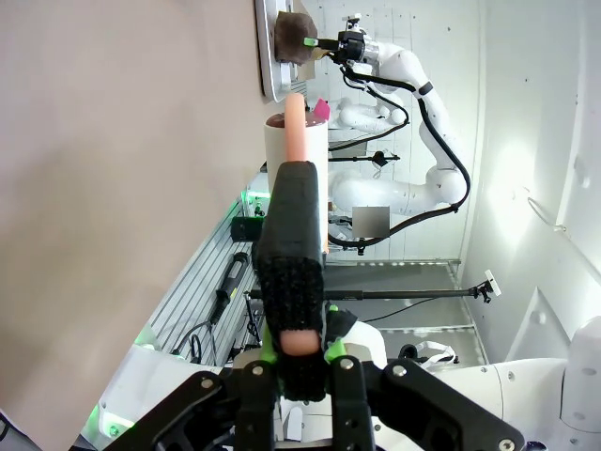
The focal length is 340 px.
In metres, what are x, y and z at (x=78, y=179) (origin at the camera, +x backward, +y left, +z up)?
(-0.220, 0.178, 0.049)

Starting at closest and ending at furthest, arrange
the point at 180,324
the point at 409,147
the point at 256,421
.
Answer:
the point at 256,421
the point at 180,324
the point at 409,147

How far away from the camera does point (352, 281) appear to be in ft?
14.976

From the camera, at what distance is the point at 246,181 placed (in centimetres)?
67.1

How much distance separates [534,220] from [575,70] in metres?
1.391

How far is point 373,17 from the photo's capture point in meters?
3.418

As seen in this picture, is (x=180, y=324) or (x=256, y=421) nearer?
(x=256, y=421)

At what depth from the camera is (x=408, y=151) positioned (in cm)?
404.5

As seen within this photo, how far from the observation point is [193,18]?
38.1 centimetres

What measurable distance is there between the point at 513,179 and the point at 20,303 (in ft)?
12.367

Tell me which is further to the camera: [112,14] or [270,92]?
[270,92]

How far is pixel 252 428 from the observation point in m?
0.089

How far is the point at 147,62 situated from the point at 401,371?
362 millimetres

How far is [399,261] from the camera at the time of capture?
4.769 metres

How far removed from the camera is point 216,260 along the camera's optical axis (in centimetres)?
86.3

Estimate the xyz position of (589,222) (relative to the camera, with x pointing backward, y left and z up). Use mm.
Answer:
(-1812, -2005, 148)

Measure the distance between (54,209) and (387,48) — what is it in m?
0.966

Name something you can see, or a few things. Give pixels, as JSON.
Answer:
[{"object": "peach stick", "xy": [296, 116]}]
